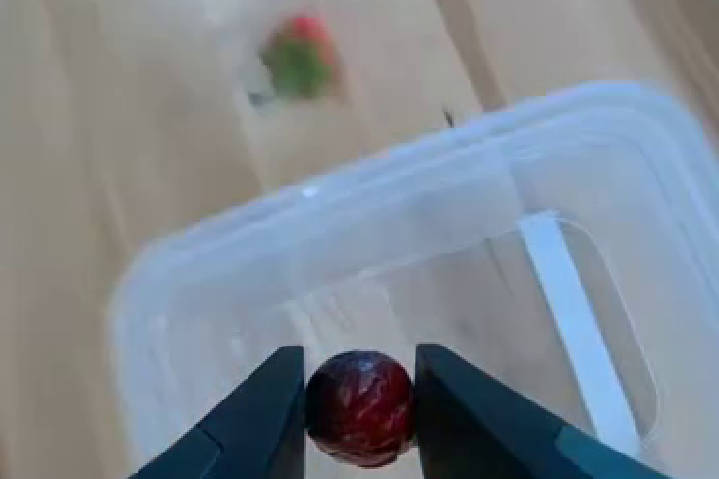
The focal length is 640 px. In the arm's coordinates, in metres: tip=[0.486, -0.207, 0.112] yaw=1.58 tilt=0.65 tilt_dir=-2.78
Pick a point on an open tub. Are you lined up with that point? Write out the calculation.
Open tub: pixel (472, 301)
Going straight down, the gripper lands at: (362, 375)
Error right in the image: about 0.020 m
Error up in the image: about 0.032 m
Image right, in the arm's axes = (cos(yaw), sin(yaw)) = (cos(1.58), sin(1.58)) = (-0.009, 1.000)
Image up, in the arm's axes = (-sin(yaw), cos(yaw)) = (-1.000, -0.009)
Move = error right * image right + error up * image up = 0.020 * (-0.009, 1.000) + 0.032 * (-1.000, -0.009) = (-0.032, 0.020) m
New position = tip + move = (0.486, -0.207) + (-0.032, 0.020) = (0.454, -0.187) m
Length of the move = sqrt((-0.032)^2 + 0.020^2) = 0.038 m
Lined up (within 0.02 m)? 0.038 >= 0.02, so no
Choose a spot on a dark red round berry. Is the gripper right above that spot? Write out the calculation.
Dark red round berry: pixel (358, 407)
Going straight down, the gripper lands at: (362, 375)
Error right in the image: about 0.001 m
Error up in the image: about -0.006 m
Image right, in the arm's axes = (cos(yaw), sin(yaw)) = (cos(1.58), sin(1.58)) = (-0.009, 1.000)
Image up, in the arm's axes = (-sin(yaw), cos(yaw)) = (-1.000, -0.009)
Move = error right * image right + error up * image up = 0.001 * (-0.009, 1.000) + (-0.006) * (-1.000, -0.009) = (0.006, 0.001) m
New position = tip + move = (0.486, -0.207) + (0.006, 0.001) = (0.492, -0.206) m
Length of the move = sqrt(0.006^2 + 0.001^2) = 0.006 m
Lined up (within 0.02 m)? 0.006 < 0.02, so yes
